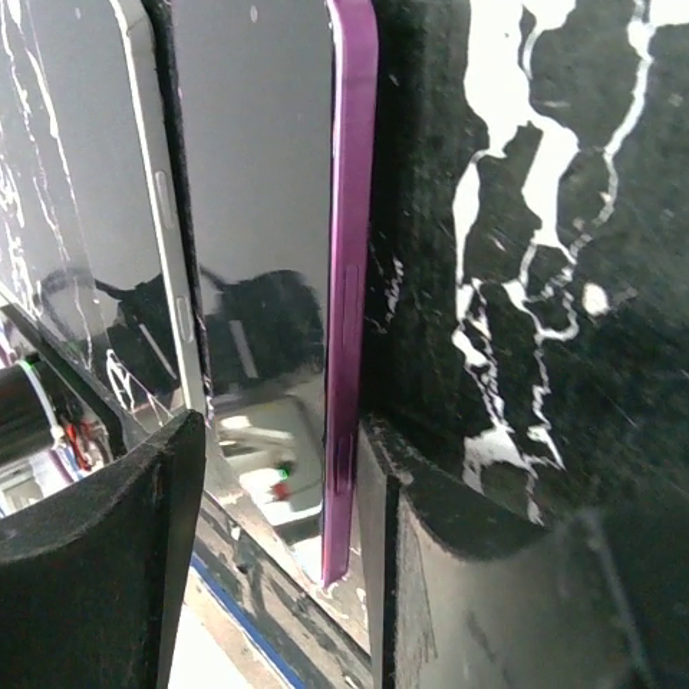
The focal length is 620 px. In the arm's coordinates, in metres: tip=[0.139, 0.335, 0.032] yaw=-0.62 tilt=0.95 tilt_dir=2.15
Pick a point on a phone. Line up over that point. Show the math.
Phone: pixel (276, 56)
Spot straight below the gripper: (306, 410)
Offset right in the image: about -0.009 m
Offset up in the image: about 0.080 m
Image right, in the arm's axes = (cos(yaw), sin(yaw)) = (cos(-0.62), sin(-0.62)) = (0.814, -0.581)
Image up, in the arm's axes = (-sin(yaw), cos(yaw)) = (0.581, 0.814)
Move = offset right * image right + offset up * image up = -0.009 * (0.814, -0.581) + 0.080 * (0.581, 0.814) = (0.039, 0.070) m
Target = tip + move = (0.139, 0.335) + (0.039, 0.070) = (0.178, 0.405) m
Distance to move = sqrt(0.039^2 + 0.070^2) = 0.080 m
Lined up before the move (within 0.02 m)? 0.080 >= 0.02, so no
